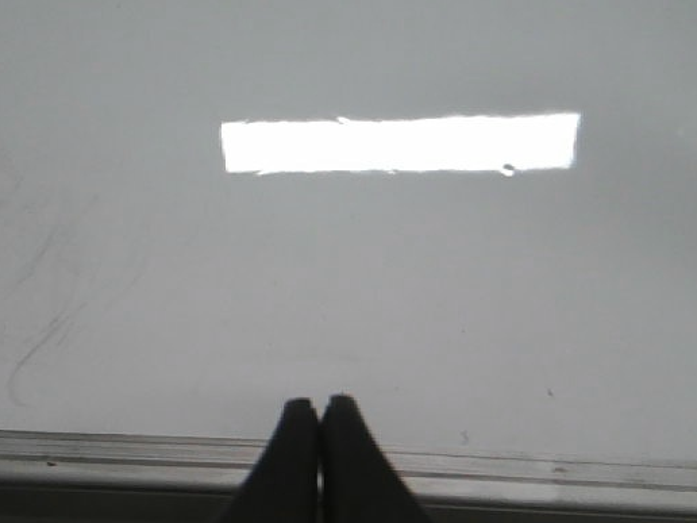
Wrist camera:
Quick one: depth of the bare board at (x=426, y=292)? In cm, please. 27.8 centimetres
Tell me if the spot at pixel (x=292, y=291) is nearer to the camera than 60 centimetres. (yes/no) yes
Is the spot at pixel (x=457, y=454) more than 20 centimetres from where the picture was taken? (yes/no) yes
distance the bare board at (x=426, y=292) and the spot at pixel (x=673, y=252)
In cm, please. 10.3 centimetres
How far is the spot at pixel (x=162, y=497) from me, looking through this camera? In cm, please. 25.4 centimetres
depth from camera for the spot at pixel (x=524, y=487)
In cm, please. 25.1 centimetres
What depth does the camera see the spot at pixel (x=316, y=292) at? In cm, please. 27.8 centimetres
